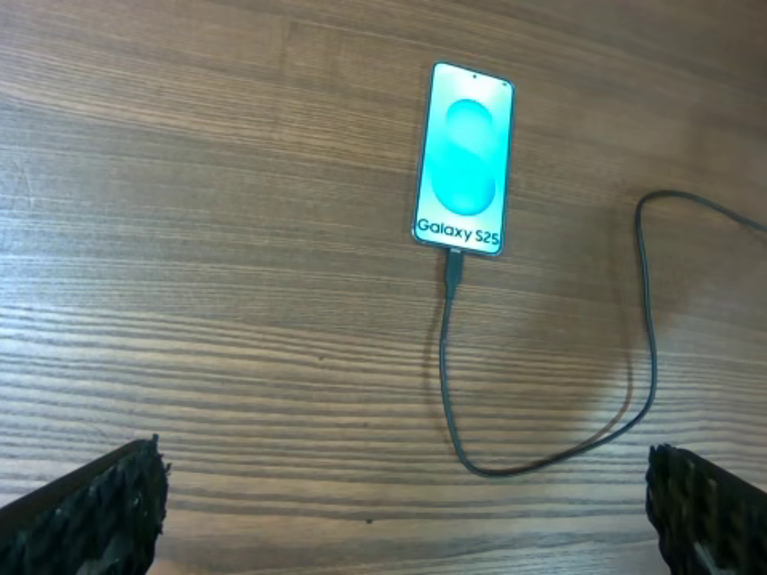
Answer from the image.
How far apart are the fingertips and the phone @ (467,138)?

336mm

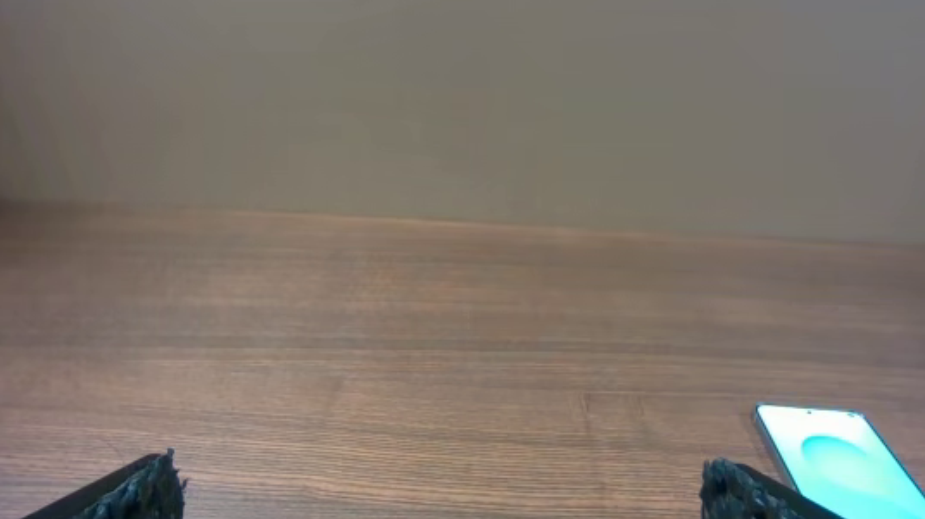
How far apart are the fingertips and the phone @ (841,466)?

326mm

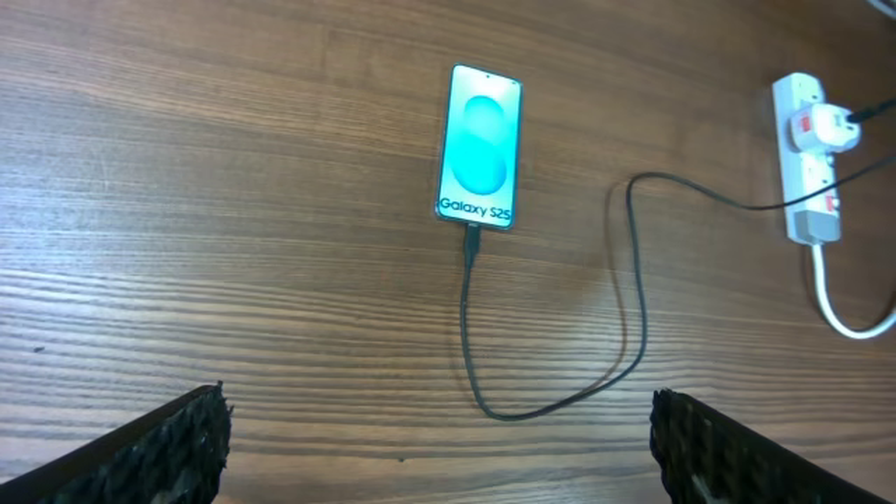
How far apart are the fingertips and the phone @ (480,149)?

331mm

